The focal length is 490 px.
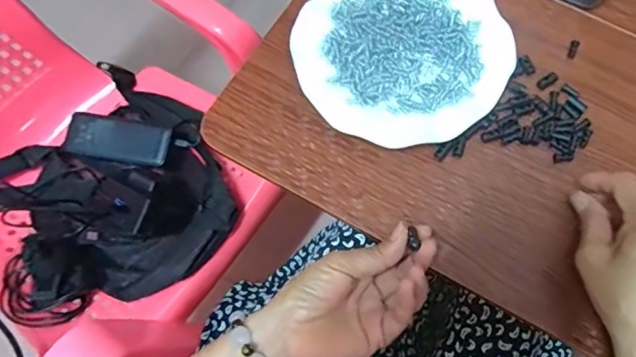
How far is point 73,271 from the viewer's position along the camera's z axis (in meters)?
0.613

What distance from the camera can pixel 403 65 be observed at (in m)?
0.432

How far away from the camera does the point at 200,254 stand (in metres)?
0.622

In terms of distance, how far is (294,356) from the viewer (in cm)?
32.3

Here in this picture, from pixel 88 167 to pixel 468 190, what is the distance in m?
0.524

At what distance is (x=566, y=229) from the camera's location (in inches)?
14.78

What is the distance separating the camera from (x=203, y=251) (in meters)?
0.624

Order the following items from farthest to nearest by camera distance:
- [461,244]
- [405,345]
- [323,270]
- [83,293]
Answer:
1. [83,293]
2. [405,345]
3. [461,244]
4. [323,270]

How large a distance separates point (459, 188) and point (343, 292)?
14.2 cm

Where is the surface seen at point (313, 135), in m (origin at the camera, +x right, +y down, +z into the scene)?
(-0.001, -0.038, 0.436)

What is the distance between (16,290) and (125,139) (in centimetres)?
20.8

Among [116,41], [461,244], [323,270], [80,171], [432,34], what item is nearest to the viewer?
[323,270]

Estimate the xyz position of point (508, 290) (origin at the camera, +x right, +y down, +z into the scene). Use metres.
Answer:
(0.156, 0.092, 0.379)

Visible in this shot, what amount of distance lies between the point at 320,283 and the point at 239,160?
0.502 feet

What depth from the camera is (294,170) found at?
43.0 centimetres

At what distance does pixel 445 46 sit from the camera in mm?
430

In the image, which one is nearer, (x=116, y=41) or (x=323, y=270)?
(x=323, y=270)

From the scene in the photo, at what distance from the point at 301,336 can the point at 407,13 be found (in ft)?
0.963

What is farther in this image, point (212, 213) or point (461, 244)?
point (212, 213)

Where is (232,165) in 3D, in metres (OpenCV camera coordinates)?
(-0.107, -0.016, 0.678)

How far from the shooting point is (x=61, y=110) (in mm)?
698

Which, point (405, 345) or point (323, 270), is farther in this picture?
point (405, 345)

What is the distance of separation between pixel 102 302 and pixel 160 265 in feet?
0.295
